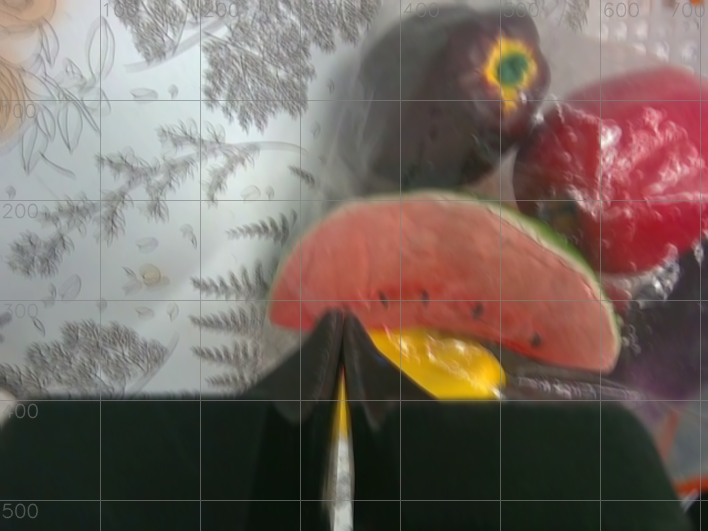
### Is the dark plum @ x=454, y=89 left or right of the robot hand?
right

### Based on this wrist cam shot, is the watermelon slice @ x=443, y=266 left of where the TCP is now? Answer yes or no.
no

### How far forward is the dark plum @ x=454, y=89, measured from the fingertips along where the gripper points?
around 0.059 metres

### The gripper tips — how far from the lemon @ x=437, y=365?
around 0.056 metres

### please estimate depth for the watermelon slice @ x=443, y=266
around 0.172 metres

